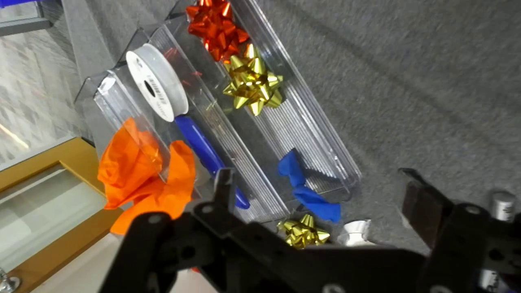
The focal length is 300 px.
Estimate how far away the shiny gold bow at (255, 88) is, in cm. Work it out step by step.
True size ≈ 6.5 cm
Edge pixels: (230, 61), (272, 107)
Apparent size = √((272 − 230)² + (107 − 61)²) = 62 px
Depth = focal length × true size / apparent size = 300 × 6.5 / 62 = 31.5 cm
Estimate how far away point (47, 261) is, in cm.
169.6
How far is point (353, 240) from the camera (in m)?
0.35
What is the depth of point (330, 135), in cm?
30.5
